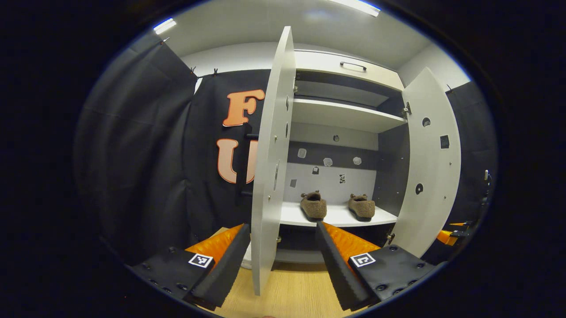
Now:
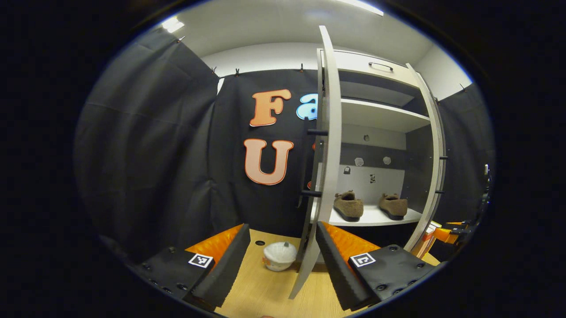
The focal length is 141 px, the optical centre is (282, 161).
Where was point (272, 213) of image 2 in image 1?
[245, 212]
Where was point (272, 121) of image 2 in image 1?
[244, 121]
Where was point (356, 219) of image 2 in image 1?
[319, 220]
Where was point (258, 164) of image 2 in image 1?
[230, 163]
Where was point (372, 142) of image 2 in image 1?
[342, 143]
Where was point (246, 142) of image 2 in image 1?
[218, 142]
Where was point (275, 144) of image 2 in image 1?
[246, 143]
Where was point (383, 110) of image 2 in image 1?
[351, 111]
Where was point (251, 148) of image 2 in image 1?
[224, 147]
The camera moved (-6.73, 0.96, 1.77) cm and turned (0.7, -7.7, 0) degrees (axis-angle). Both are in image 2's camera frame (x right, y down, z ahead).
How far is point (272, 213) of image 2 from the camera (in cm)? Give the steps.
Match in image 1: (245, 212)
Lens distortion: too large to triangulate
Depth: about 92.8 cm
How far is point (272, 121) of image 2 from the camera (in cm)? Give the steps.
Match in image 1: (244, 121)
Lens distortion: too large to triangulate
Depth: about 94.0 cm
